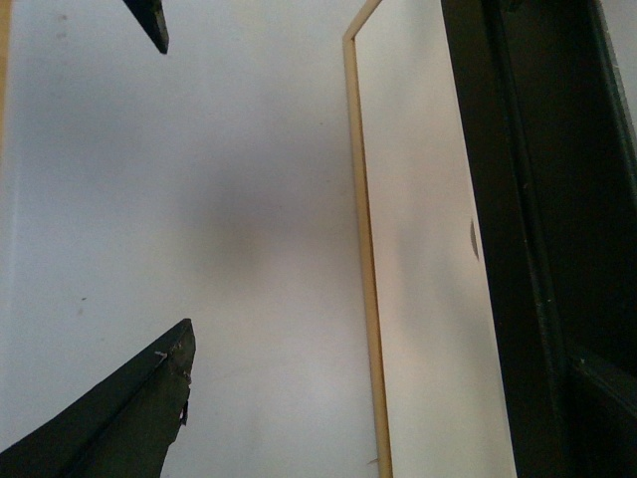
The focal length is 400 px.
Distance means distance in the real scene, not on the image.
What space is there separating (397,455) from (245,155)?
194 millimetres

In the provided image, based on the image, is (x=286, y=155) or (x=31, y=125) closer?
(x=31, y=125)

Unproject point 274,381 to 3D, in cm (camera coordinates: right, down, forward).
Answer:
(-2.5, 7.7, 22.0)

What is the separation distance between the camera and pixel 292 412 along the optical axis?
8.70 inches

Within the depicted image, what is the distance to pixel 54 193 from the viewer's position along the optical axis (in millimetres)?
196

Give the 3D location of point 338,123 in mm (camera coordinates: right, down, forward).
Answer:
(14, -82, 271)

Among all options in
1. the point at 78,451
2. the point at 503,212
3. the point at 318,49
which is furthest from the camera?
the point at 318,49

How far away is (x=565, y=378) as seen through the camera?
0.083 metres

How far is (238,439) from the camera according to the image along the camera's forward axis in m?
0.207

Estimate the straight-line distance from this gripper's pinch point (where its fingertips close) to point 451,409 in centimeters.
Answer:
11.0

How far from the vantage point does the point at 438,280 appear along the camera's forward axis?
190 mm

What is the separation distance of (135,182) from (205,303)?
0.246 ft

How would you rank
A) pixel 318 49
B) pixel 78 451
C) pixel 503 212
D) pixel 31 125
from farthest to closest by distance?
1. pixel 318 49
2. pixel 31 125
3. pixel 503 212
4. pixel 78 451

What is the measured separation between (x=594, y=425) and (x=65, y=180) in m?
0.230

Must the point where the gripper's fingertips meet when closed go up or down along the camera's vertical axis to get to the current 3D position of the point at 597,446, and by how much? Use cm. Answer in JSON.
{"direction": "down", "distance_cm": 1.7}

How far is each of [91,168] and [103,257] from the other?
0.047 m

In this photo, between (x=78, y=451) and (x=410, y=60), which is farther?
(x=410, y=60)

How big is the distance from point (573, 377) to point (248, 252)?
0.177 metres

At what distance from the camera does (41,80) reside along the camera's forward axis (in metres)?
0.203

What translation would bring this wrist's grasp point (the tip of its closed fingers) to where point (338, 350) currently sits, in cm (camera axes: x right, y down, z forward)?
(0.4, 4.2, 13.9)

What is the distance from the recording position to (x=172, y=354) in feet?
0.292

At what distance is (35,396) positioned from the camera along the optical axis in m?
0.176

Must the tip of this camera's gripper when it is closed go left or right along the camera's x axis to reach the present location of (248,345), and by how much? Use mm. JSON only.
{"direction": "left", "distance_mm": 47}

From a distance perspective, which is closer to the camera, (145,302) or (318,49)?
(145,302)

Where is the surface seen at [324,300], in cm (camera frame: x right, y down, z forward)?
(0.4, 3.4, 24.2)

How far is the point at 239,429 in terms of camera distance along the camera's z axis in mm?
208

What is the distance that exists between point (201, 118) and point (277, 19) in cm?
9.5
